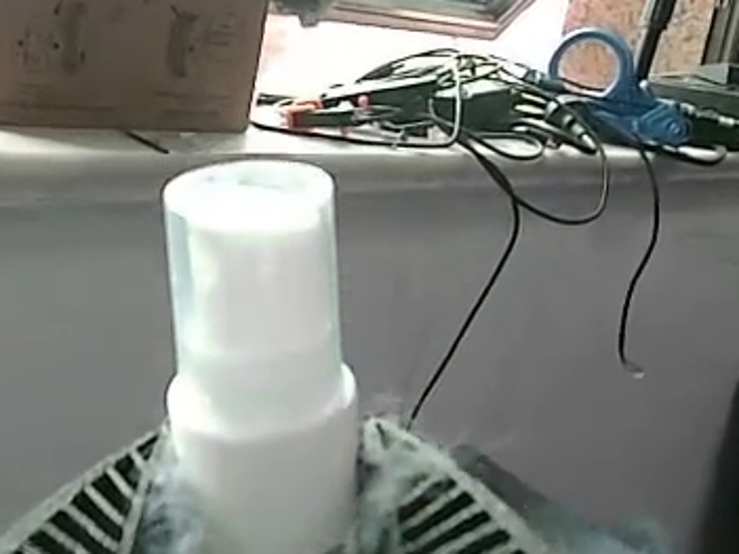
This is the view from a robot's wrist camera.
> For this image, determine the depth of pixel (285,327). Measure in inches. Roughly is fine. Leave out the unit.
4
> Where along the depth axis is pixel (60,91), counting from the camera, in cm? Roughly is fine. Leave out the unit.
51
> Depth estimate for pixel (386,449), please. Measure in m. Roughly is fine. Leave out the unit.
0.12
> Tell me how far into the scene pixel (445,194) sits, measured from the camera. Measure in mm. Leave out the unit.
717
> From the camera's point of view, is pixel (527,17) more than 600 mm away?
yep
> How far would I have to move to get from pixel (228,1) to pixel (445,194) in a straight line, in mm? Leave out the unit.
234
